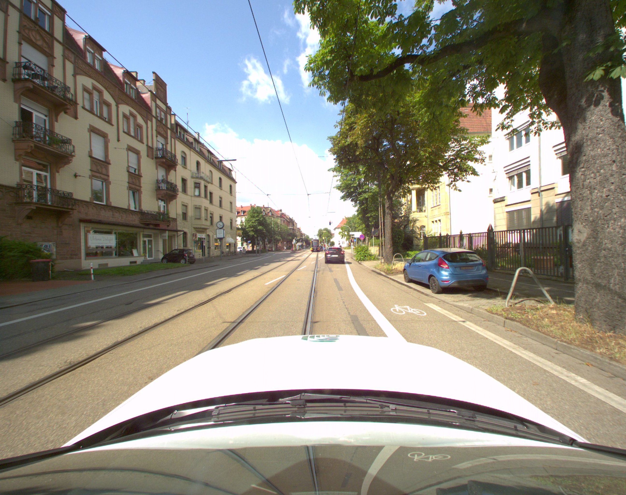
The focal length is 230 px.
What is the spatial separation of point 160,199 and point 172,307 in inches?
1024

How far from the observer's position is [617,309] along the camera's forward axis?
3.43 meters

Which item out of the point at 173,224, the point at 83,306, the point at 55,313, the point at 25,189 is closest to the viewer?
the point at 55,313

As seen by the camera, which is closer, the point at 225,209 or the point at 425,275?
the point at 425,275

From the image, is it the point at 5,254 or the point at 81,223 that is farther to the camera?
the point at 81,223

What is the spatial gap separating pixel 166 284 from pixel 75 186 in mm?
13453

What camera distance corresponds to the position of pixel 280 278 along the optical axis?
1150cm

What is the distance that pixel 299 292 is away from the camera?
8101 millimetres

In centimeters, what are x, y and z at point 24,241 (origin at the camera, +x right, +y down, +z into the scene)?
(-1500, -23, 1200)

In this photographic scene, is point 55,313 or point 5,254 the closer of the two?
point 55,313

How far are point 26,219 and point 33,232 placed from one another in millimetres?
818

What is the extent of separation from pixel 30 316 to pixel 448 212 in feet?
101

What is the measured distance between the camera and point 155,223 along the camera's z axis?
932 inches

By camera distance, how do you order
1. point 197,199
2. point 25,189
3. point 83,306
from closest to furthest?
point 83,306, point 25,189, point 197,199

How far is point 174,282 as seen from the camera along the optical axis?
37.2 feet

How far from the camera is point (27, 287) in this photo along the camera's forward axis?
10077mm

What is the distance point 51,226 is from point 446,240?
26.1 meters

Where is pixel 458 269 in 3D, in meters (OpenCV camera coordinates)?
(4.39, 0.71, 7.31)

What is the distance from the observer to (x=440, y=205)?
28010mm

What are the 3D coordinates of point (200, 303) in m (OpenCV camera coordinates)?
(-3.31, 1.61, 6.64)

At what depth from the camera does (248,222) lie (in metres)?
67.4

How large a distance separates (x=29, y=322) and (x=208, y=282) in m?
5.87

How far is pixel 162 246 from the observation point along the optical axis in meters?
26.3
